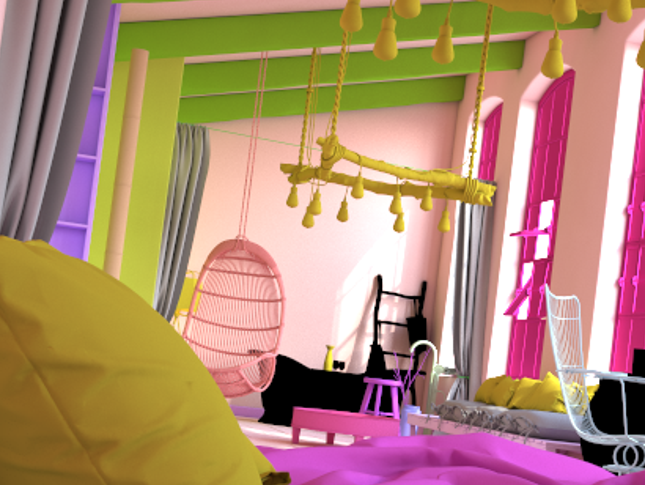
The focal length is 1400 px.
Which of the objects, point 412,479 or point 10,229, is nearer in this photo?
point 412,479

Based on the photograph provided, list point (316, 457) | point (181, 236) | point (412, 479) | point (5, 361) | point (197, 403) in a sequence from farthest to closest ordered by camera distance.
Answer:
point (181, 236) → point (316, 457) → point (412, 479) → point (197, 403) → point (5, 361)

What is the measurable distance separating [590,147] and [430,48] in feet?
8.50

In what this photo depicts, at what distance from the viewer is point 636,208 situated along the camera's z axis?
11126 mm

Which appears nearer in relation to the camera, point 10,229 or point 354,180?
point 10,229

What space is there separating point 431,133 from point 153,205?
4818mm

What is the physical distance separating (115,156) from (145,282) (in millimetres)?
1076

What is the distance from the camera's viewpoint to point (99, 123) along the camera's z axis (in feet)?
33.2

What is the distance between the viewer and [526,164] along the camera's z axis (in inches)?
545

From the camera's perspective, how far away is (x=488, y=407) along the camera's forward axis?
11.2 meters

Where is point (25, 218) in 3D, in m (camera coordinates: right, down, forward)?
(-1.06, -0.08, 5.25)

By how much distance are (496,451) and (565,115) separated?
9610 mm

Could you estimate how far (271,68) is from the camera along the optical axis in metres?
13.4

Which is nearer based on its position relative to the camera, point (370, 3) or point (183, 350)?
point (183, 350)

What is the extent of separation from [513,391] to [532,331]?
169cm

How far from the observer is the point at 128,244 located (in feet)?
39.5

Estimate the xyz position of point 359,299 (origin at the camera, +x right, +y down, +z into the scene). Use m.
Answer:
(0.42, 0.65, 15.73)

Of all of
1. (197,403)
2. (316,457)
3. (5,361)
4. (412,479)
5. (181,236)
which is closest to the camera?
(5,361)

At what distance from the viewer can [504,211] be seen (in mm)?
13840

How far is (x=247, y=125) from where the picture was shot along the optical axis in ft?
51.2

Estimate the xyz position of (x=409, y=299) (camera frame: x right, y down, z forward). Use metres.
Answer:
(0.99, 0.65, 15.84)

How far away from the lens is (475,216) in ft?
46.1

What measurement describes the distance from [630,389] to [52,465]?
22.6 ft
